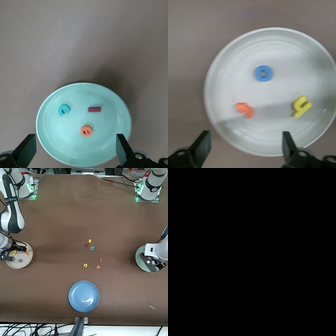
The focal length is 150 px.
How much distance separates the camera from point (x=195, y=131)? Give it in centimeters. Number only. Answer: 26.3
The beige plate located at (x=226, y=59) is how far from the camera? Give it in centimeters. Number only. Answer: 21.4
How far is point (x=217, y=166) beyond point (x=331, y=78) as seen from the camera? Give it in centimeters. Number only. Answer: 7.0
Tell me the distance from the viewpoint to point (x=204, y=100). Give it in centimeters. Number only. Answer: 24.7
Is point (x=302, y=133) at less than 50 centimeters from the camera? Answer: Yes.
